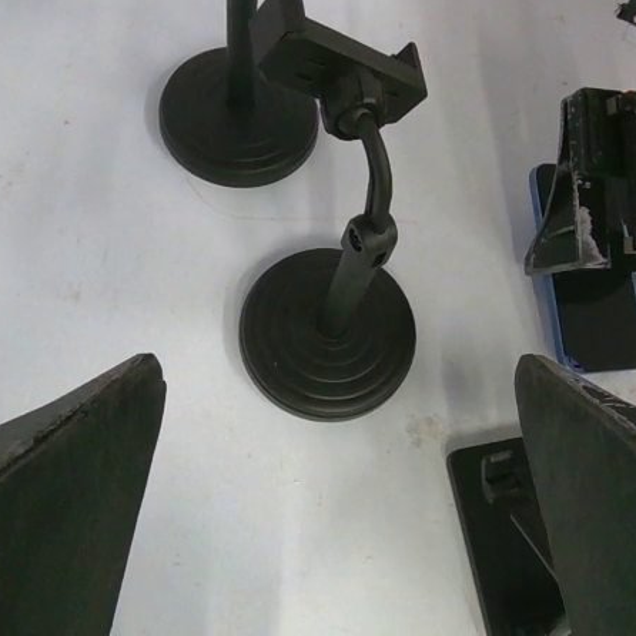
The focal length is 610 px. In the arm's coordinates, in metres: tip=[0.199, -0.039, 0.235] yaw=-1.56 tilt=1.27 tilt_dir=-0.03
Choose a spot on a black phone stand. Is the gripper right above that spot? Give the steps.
Black phone stand: pixel (328, 321)
Spot straight below the gripper: (281, 469)
Gap right in the picture ~ 0.022 m
Gap up in the picture ~ 0.078 m
Picture right, in the arm's axes = (cos(yaw), sin(yaw)) = (cos(-1.56), sin(-1.56)) = (0.011, -1.000)
Picture up, in the arm's axes = (-sin(yaw), cos(yaw)) = (1.000, 0.011)
Move = gap right * picture right + gap up * picture up = 0.022 * (0.011, -1.000) + 0.078 * (1.000, 0.011) = (0.078, -0.021) m
New position = tip + move = (0.199, -0.039) + (0.078, -0.021) = (0.277, -0.060) m
Distance to move = sqrt(0.078**2 + (-0.021)**2) = 0.081 m
Lined up (within 0.02 m)? 0.081 >= 0.02, so no
